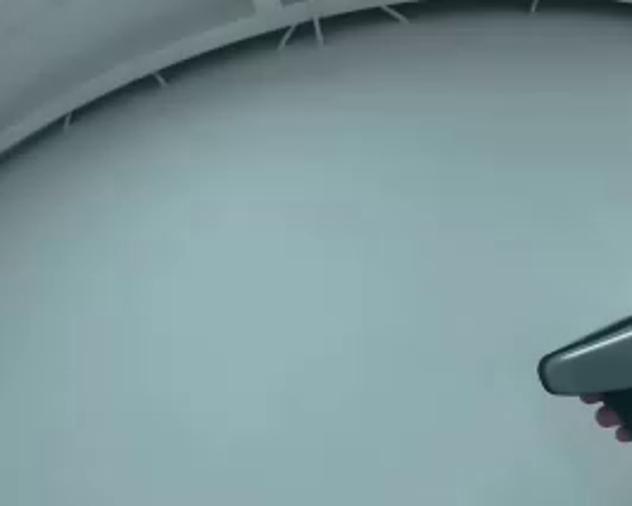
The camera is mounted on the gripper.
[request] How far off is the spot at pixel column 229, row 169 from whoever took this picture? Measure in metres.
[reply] approx. 1.577 metres
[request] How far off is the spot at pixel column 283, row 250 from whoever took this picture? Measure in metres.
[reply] approx. 1.395 metres
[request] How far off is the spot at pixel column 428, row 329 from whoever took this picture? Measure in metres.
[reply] approx. 1.214 metres
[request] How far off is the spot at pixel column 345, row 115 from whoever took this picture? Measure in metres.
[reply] approx. 1.604 metres
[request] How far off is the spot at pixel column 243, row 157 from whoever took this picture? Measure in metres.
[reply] approx. 1.589 metres
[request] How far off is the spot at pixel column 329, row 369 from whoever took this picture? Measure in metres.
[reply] approx. 1.201 metres
